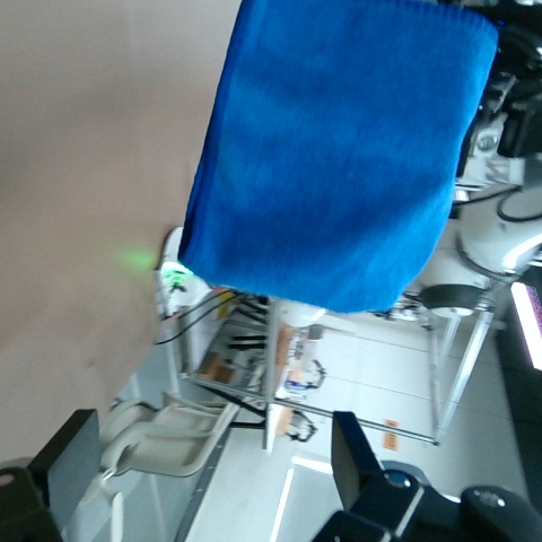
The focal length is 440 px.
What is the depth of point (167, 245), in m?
1.065
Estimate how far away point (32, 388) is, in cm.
69.3
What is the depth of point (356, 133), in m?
0.202
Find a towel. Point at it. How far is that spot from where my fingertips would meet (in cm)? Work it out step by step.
Where the fingertips would meet: at (215, 441), depth ~ 16.4 cm
Towel: at (346, 102), depth ~ 19.9 cm
Forward = object depth - fingertip depth = 19.9 - 16.4 = 3.5 cm
Right of the fingertips ~ 5.8 cm
Down from the fingertips ~ -14.2 cm
Distance = sqrt(forward**2 + right**2 + down**2) = sqrt(3.5**2 + 5.8**2 + (-14.2)**2) = 15.7 cm
